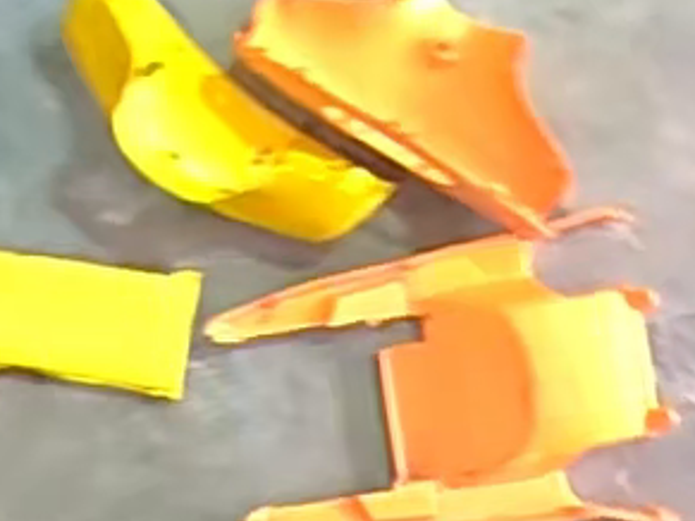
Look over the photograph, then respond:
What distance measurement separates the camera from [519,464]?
1180 mm

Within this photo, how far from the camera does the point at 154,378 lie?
115.4 centimetres

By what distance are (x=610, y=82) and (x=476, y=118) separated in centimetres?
13.0

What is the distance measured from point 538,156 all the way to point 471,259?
0.338ft

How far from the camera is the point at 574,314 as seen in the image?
1.147m

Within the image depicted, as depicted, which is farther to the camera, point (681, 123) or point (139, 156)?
point (681, 123)

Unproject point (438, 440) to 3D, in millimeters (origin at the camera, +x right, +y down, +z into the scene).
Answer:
(77, 154, 1174)

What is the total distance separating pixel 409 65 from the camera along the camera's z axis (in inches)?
46.42

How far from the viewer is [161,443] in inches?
46.01

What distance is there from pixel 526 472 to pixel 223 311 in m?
0.294

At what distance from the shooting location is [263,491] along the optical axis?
1.186 meters

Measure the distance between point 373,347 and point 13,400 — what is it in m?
0.311

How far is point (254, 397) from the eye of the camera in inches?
46.41

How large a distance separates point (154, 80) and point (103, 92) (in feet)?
0.178

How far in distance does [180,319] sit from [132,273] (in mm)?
57

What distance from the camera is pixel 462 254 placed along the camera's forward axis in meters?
1.156

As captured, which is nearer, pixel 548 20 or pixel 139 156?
pixel 139 156

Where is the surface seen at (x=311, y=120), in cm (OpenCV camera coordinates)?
(-3.0, -11.7, 114.4)

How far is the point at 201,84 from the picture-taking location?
1.170 m

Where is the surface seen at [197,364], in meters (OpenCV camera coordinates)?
(-0.129, 0.089, 1.170)
